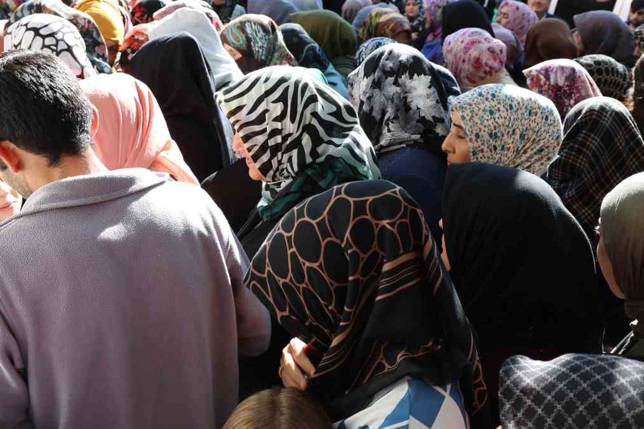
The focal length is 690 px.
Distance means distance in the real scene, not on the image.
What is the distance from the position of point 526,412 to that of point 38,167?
3.98ft

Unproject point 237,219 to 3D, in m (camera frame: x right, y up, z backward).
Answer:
(-0.37, -0.02, -2.95)

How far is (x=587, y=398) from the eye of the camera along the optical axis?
1.24m

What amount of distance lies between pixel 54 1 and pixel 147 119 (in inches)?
73.3

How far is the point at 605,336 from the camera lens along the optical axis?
2.77m

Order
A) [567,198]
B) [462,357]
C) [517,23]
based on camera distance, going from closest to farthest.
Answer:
[462,357], [567,198], [517,23]

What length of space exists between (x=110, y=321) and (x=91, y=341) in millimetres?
62

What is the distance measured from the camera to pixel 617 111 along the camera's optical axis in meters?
3.06

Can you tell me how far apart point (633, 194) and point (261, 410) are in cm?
117

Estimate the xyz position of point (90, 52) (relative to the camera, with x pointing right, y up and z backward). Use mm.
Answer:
(-1407, 986, -4087)

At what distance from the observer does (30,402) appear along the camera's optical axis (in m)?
1.61

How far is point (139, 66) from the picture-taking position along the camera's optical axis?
359 centimetres

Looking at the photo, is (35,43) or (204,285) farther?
(35,43)

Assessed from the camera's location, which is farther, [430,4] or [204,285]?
[430,4]

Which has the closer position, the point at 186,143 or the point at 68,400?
the point at 68,400

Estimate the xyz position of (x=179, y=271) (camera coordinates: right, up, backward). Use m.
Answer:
(-0.35, -0.14, -1.67)

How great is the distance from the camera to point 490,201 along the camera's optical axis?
195 centimetres

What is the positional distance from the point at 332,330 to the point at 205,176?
2.06 metres

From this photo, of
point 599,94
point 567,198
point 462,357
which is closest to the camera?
point 462,357

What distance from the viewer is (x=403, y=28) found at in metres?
5.58

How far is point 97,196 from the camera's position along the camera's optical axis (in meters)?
1.55

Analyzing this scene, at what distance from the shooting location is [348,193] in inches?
61.2

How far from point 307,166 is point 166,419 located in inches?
42.4
